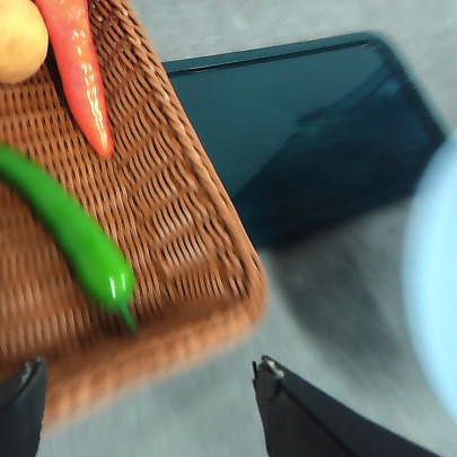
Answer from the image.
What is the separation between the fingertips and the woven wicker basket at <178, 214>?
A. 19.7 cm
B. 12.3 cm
A
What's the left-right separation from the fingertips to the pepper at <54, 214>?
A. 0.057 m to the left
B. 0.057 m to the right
A
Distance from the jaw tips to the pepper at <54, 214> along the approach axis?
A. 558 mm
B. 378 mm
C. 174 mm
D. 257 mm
C
